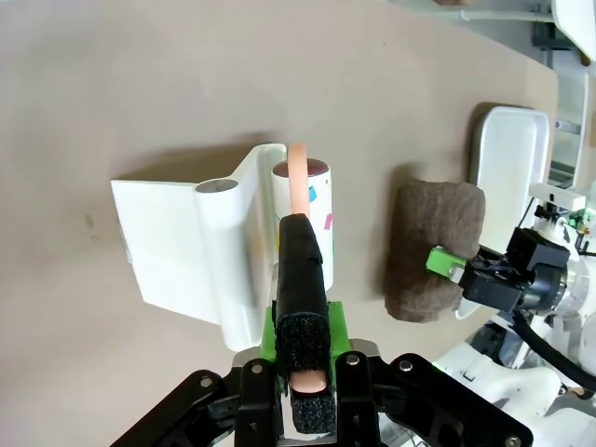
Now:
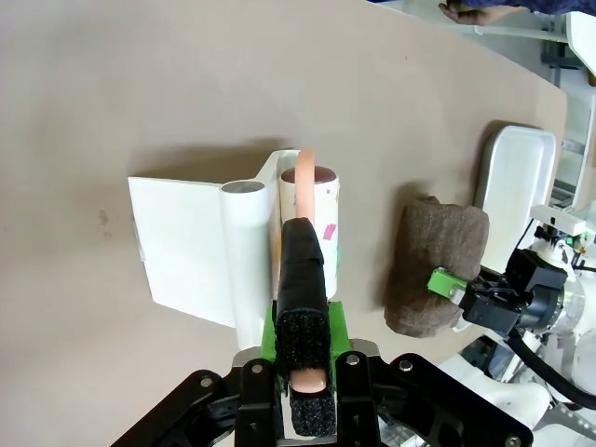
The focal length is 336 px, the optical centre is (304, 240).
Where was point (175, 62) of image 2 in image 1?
[150, 65]
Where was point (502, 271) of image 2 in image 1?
[503, 252]
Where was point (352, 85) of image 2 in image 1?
[331, 74]
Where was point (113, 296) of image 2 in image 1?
[105, 300]
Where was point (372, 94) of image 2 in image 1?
[352, 82]
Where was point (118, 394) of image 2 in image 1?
[118, 398]
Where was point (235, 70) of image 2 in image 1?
[209, 68]
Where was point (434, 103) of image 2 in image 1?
[418, 88]
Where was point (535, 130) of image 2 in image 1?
[525, 110]
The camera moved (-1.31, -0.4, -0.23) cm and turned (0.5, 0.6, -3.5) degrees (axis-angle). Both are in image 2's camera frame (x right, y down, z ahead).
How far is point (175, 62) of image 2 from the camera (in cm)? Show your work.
Same point in image 1: (150, 65)
Lens distortion: too large to triangulate
Depth by eye ≈ 19.4 cm
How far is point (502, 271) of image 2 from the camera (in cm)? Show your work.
Same point in image 1: (503, 252)
Lens distortion: too large to triangulate
Depth by eye ≈ 64.7 cm
